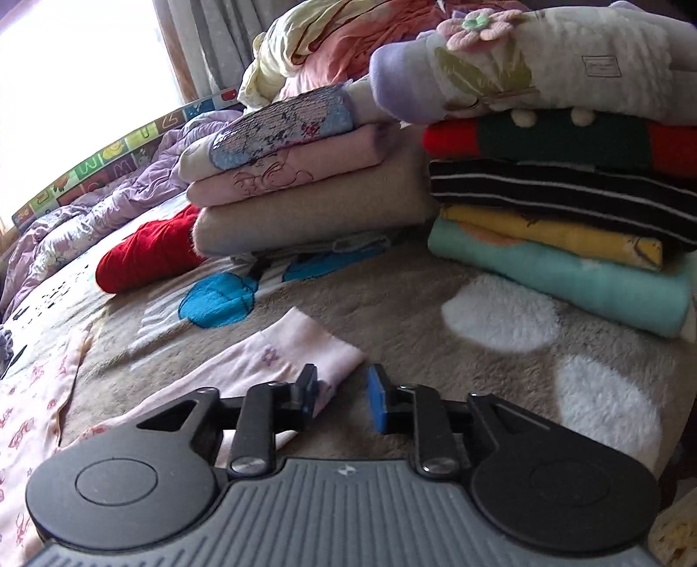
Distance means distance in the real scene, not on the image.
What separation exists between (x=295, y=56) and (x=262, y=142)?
37.4 centimetres

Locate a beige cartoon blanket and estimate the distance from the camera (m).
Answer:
[392,297], 0.198 m

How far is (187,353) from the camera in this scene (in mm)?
212

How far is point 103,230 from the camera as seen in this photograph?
1100mm

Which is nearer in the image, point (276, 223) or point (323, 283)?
point (323, 283)

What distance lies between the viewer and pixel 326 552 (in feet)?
0.114

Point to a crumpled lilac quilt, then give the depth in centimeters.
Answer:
(87, 217), 111.2 centimeters

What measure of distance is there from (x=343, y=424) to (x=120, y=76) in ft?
6.778

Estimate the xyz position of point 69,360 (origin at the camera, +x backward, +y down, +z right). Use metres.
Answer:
(-0.274, 0.078, -0.324)

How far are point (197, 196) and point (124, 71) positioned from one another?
5.931 ft

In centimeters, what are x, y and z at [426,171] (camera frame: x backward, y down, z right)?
(-21.4, -8.6, 5.8)

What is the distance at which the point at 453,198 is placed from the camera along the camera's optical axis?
0.664ft

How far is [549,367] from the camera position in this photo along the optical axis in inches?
5.03

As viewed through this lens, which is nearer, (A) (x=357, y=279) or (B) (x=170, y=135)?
(A) (x=357, y=279)

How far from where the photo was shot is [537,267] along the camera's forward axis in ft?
0.549

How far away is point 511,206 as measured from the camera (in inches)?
6.70

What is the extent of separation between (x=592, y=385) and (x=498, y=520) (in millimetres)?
118

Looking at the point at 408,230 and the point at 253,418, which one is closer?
the point at 253,418

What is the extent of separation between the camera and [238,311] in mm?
239
